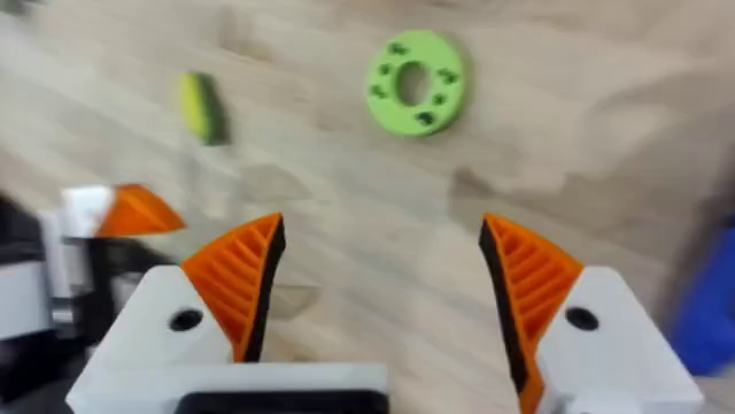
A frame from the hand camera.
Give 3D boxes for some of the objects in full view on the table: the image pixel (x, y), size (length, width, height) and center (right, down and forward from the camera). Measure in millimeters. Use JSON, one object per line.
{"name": "green ring", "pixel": [446, 67], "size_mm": [87, 84, 20], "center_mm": [43, -107, 368]}
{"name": "yellow and green object", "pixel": [201, 105], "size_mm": [80, 33, 30], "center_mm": [-183, -111, 476]}

